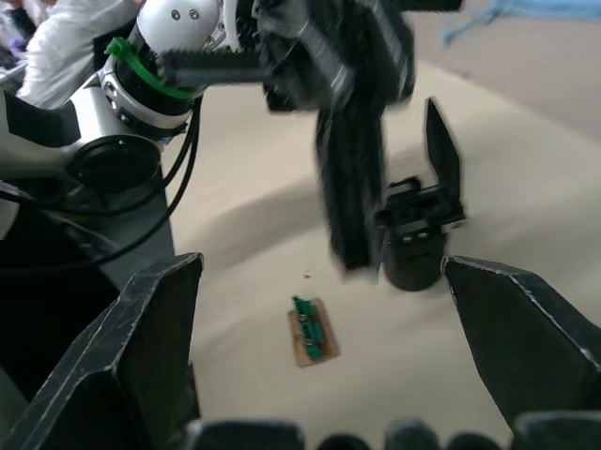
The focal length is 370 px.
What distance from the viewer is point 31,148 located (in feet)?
0.86

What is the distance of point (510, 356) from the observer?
0.08 meters

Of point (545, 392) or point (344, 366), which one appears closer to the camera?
point (545, 392)

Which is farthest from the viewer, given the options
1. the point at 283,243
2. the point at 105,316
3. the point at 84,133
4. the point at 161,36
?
the point at 283,243

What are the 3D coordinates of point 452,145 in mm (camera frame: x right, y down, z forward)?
(85, -46, 212)

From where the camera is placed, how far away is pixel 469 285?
92 millimetres

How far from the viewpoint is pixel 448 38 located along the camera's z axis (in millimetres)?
529

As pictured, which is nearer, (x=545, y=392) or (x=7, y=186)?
(x=545, y=392)

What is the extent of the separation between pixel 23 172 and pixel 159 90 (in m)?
0.12

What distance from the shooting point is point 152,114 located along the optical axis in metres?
0.27

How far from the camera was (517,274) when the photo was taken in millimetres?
75

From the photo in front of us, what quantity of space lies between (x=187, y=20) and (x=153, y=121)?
7.9 cm

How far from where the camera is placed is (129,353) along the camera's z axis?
6.0cm

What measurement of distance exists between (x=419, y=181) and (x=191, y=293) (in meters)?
0.19

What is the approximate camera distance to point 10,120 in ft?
0.82

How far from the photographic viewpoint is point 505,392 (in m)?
0.08

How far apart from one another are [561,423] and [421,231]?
0.18 metres

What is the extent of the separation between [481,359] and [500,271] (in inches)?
0.97

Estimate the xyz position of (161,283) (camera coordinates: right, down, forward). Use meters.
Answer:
(-0.028, 0.012, 0.074)

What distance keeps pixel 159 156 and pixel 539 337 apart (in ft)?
0.98

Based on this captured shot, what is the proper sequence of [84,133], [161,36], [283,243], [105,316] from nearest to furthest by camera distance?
[105,316]
[161,36]
[84,133]
[283,243]

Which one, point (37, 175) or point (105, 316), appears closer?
point (105, 316)

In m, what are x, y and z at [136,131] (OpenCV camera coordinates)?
(-0.126, -0.071, 0.277)
